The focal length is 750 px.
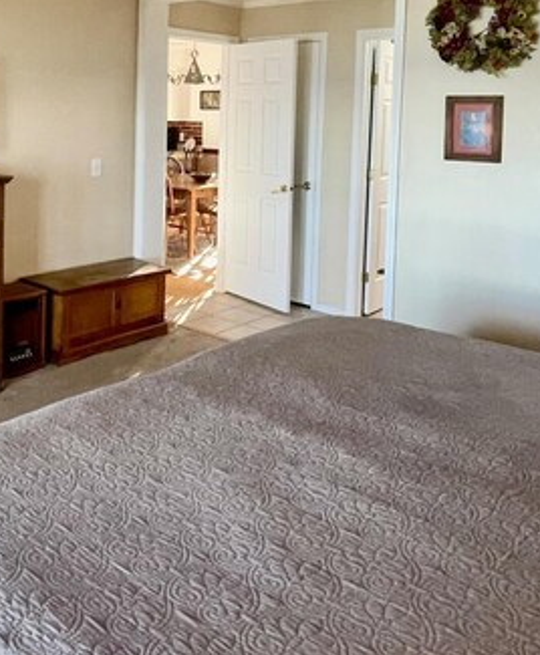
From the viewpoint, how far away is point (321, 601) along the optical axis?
1258 millimetres

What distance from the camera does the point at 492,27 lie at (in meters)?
3.49

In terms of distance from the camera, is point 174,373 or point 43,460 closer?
point 43,460

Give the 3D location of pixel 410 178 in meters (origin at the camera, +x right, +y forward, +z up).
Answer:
(0.71, 3.94, 0.79)

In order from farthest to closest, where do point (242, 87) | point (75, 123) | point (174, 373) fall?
point (242, 87) → point (75, 123) → point (174, 373)

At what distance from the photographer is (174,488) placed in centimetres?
156

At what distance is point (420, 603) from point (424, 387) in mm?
1008

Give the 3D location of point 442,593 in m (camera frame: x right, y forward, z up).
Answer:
(0.26, 1.30, -0.41)

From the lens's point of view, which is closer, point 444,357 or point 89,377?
point 444,357

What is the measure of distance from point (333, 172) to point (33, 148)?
2.31 m

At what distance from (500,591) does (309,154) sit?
186 inches

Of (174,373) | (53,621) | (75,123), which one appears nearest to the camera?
(53,621)

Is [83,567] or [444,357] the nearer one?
[83,567]

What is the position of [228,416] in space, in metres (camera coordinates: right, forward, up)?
(-0.11, 1.92, -0.21)

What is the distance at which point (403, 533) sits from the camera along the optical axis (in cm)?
147

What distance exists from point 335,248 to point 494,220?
210 cm

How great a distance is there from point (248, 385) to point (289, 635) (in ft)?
3.30

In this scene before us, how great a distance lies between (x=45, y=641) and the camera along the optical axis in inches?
43.0

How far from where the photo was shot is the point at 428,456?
70.3 inches

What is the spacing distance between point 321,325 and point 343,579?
1.47 m

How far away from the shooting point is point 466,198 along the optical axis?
3.81 metres

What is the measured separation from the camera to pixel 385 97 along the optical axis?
5.54 m

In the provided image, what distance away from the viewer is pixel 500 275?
3.78 meters
